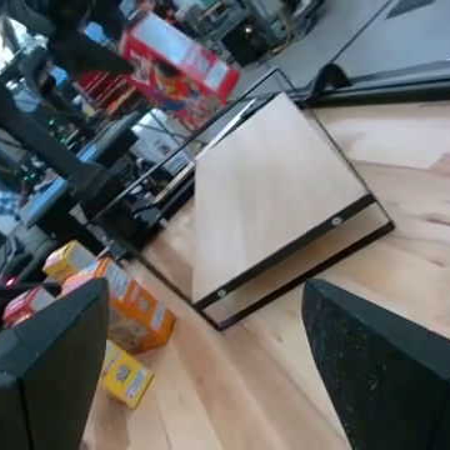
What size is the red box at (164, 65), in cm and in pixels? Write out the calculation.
True size ≈ 13.3 cm
Endpoints: (123, 38), (223, 104)
Apparent size = √((223 - 123)² + (104 - 38)²) = 120 px
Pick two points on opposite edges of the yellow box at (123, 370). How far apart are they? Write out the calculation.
True size ≈ 4.3 cm
Endpoints: (108, 392), (133, 357)
Apparent size = √((133 - 108)² + (392 - 357)²) = 43 px
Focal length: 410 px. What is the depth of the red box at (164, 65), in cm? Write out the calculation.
Depth = focal length × true size / apparent size = 410 × 13.3 / 120 = 45.4 cm
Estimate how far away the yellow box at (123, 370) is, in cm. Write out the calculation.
Depth = focal length × true size / apparent size = 410 × 4.3 / 43 = 41.0 cm
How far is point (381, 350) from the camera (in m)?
0.072
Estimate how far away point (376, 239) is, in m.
0.368
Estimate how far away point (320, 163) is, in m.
0.435
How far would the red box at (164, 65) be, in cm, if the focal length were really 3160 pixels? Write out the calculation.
Depth = focal length × true size / apparent size = 3160 × 13.3 / 120 = 350.2 cm
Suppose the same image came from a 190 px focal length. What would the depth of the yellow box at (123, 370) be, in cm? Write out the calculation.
Depth = focal length × true size / apparent size = 190 × 4.3 / 43 = 19.0 cm
